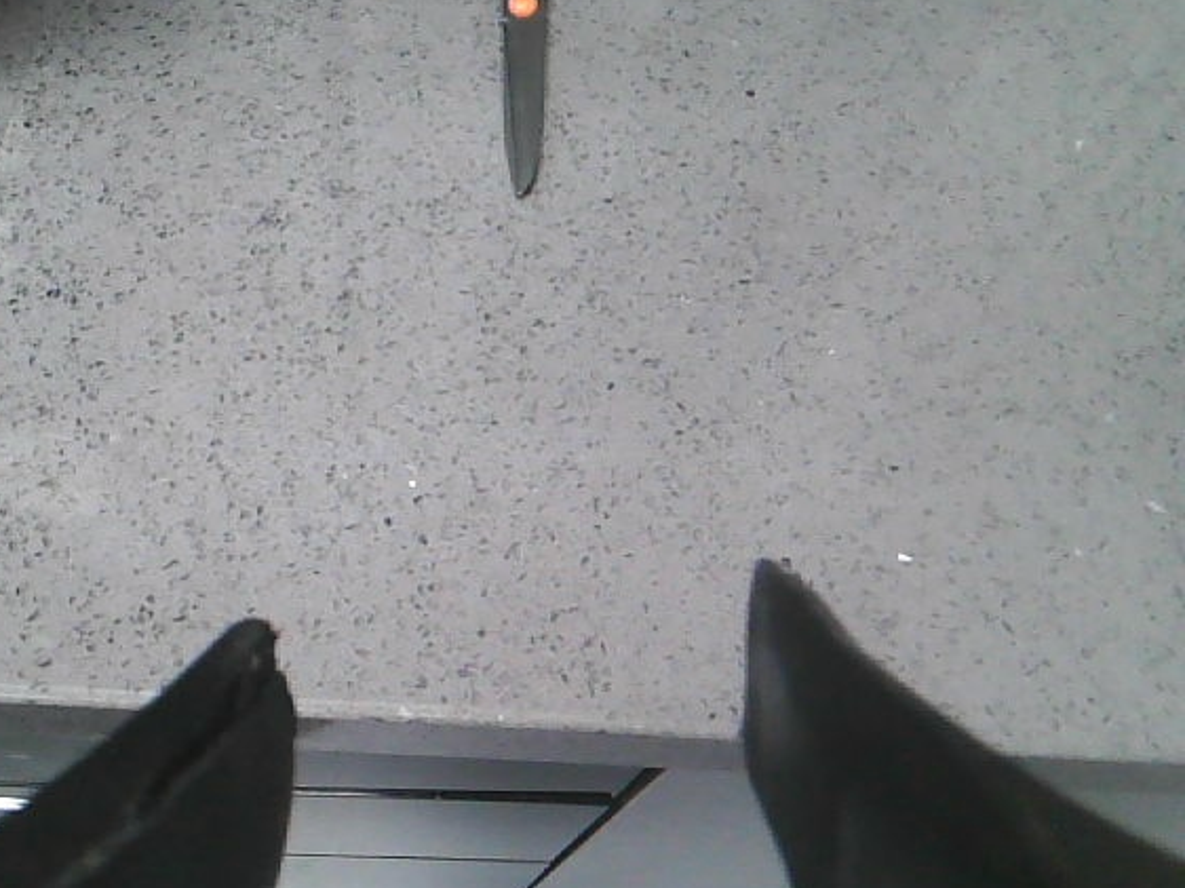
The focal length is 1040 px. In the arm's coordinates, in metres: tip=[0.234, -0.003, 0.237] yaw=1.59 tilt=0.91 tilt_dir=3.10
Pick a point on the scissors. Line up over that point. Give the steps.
Scissors: pixel (523, 49)
Going straight down, the gripper lands at: (491, 865)
Offset right in the image ≈ 0.012 m
Offset up in the image ≈ 0.250 m
Image right, in the arm's axes = (cos(yaw), sin(yaw)) = (cos(1.59), sin(1.59)) = (-0.019, 1.000)
Image up, in the arm's axes = (-sin(yaw), cos(yaw)) = (-1.000, -0.019)
Move = offset right × image right + offset up × image up = 0.012 × (-0.019, 1.000) + 0.250 × (-1.000, -0.019) = (-0.250, 0.007) m
Goal = tip + move = (0.234, -0.003) + (-0.250, 0.007) = (-0.016, 0.004) m
Distance to move = √((-0.250)² + 0.007²) = 0.250 m
Lined up to begin with (within 0.02 m)? 0.250 ≥ 0.02, so no
